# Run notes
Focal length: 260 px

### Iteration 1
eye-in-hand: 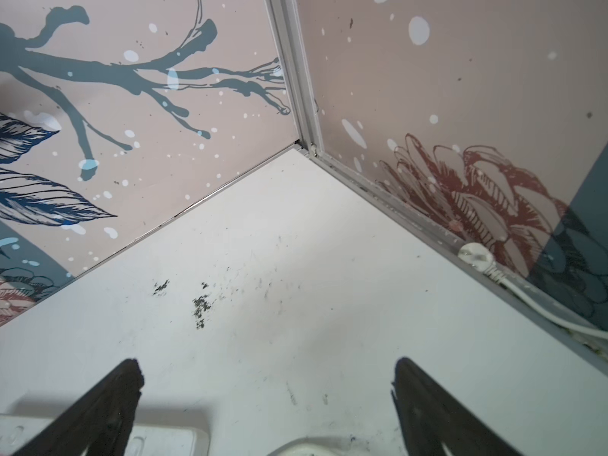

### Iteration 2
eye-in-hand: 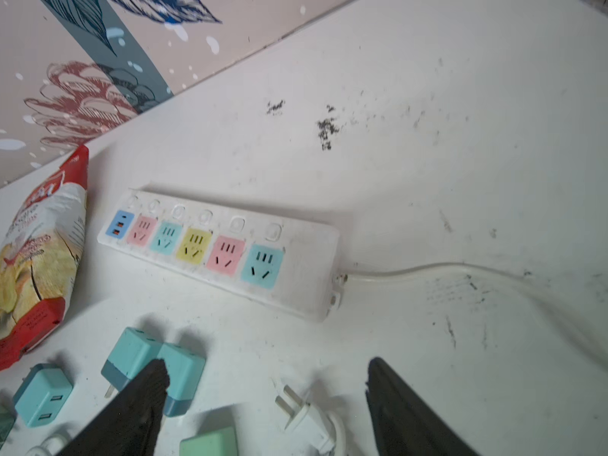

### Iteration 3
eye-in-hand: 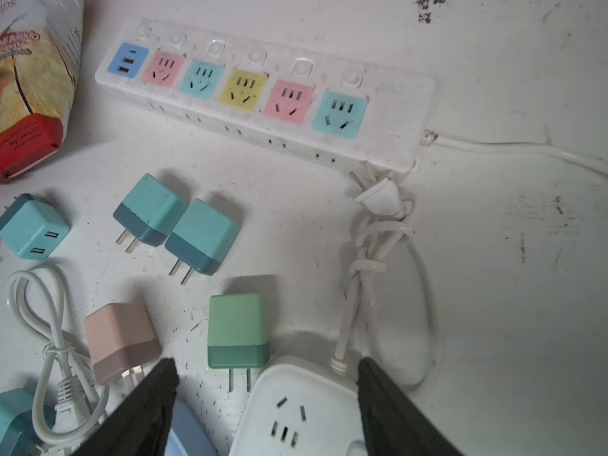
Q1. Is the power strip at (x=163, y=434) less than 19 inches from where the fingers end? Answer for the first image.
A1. Yes.

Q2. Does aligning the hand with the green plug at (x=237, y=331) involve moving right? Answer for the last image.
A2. No.

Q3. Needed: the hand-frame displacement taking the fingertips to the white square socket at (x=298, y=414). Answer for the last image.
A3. 0.8 inches right, 3.2 inches down and 1.1 inches forward.

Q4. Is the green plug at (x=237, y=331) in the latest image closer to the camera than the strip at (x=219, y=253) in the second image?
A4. Yes.

